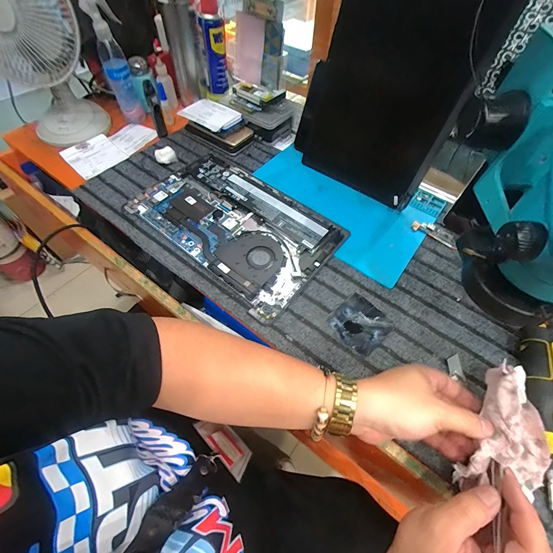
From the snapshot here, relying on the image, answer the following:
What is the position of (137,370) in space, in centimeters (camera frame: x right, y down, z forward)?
(-13.3, 9.1, 26.9)

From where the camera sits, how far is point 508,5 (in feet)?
1.13

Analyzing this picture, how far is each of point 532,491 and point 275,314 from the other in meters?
0.35

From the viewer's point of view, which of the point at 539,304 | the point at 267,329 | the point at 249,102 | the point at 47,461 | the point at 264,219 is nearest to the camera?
the point at 47,461

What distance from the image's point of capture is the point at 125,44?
0.61m

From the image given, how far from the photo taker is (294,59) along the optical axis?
587 mm

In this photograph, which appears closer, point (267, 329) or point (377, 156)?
point (267, 329)

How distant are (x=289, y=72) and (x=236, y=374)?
2.064 ft

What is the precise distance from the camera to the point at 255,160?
621 millimetres

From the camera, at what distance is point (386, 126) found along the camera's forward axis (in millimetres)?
568

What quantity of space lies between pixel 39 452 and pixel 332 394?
0.23 metres

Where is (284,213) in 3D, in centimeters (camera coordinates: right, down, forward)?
(1.5, -11.5, 51.0)

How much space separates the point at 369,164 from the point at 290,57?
0.895ft

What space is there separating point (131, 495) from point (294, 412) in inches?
6.08

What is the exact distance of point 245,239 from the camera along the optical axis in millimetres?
481

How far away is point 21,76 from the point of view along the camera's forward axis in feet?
1.86

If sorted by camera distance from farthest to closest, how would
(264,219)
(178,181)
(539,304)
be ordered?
(178,181), (264,219), (539,304)

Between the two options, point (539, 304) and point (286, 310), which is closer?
point (539, 304)

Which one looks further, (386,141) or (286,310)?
(386,141)

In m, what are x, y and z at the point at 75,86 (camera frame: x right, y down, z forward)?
(-0.485, -0.459, 0.679)

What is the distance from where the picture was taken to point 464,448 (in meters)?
0.30

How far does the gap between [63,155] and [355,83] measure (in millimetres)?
612

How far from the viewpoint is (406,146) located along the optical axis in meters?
0.59
